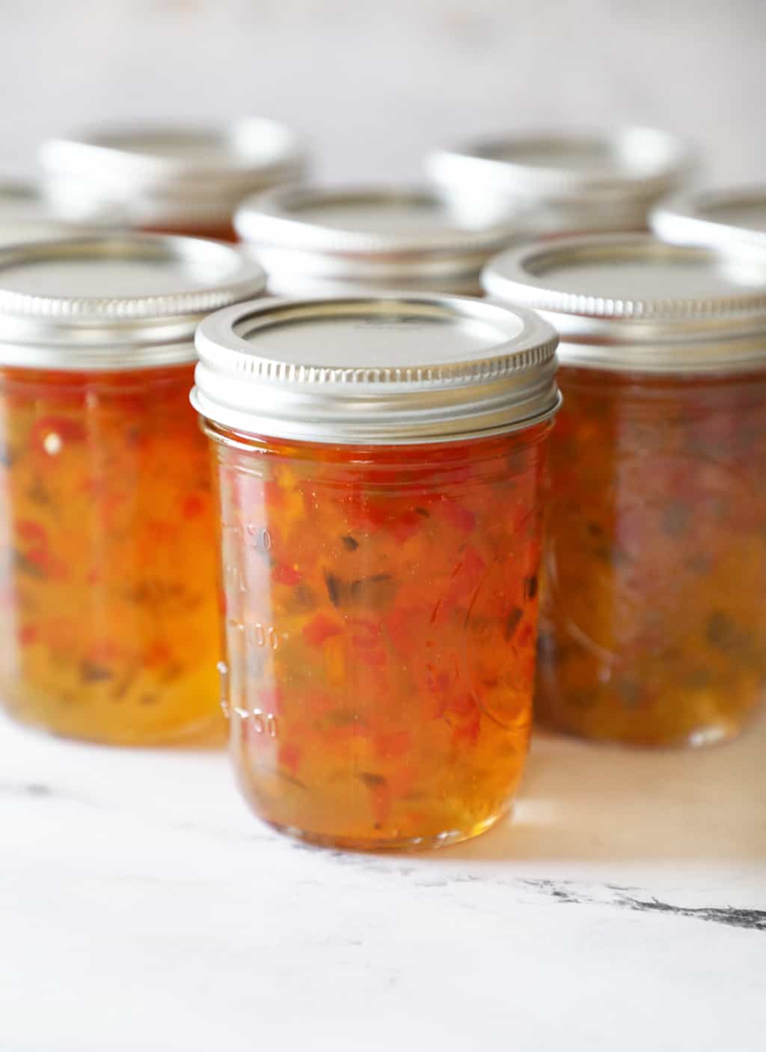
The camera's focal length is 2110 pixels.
The estimated length of the glass mason jar @ [377, 558] is 0.109 metres.
The glass mason jar @ [377, 558] measures 0.063 metres across.
Seen from the camera, the silver metal lid @ [374, 368] lies at a depth of 0.403 metres.
